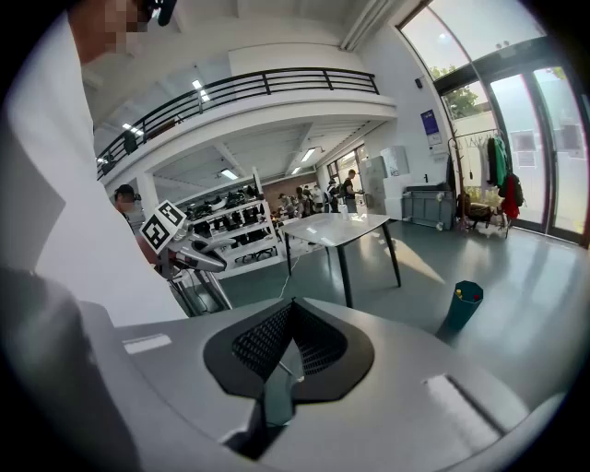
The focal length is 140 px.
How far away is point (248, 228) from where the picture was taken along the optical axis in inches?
87.58

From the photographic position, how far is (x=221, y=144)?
2.137 meters

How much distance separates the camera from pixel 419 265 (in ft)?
3.900

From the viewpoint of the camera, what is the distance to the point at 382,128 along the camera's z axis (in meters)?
2.444

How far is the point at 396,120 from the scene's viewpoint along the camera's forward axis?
6.643 ft

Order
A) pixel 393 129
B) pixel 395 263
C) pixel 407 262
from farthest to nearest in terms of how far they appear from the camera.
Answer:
pixel 393 129 → pixel 407 262 → pixel 395 263

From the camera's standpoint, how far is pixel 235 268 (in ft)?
7.914

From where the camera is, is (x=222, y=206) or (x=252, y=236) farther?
(x=252, y=236)

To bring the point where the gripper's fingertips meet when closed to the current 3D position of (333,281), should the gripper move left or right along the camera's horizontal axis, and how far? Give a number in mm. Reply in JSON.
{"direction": "right", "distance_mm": 436}

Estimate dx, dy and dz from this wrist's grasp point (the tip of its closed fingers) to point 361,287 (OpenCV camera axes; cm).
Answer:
(67.7, 50.4, 117.0)

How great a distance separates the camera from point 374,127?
102.57 inches

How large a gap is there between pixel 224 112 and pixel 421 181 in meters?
3.628

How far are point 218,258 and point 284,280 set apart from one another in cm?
163.7

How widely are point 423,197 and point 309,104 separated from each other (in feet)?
8.406

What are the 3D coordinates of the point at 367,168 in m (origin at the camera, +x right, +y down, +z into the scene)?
(1.756, -1.555, 3.016)

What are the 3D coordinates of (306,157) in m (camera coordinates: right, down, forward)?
(0.321, -2.147, 3.721)

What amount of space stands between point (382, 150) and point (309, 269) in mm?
3017

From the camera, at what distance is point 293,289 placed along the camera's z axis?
1599mm

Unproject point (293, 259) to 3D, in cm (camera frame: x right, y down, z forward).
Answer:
(-2.9, 46.3, 230.9)

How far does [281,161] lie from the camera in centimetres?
397.1

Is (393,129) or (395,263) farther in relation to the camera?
(393,129)

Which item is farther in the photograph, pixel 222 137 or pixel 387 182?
pixel 387 182

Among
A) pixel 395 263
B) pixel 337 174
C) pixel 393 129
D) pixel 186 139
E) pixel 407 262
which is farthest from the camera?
pixel 337 174

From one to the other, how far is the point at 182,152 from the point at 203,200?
0.873 meters

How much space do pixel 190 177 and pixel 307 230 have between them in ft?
11.604

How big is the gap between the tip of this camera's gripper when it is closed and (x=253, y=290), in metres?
1.927

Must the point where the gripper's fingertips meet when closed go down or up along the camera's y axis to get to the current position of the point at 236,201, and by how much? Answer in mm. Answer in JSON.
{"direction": "up", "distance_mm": 481}
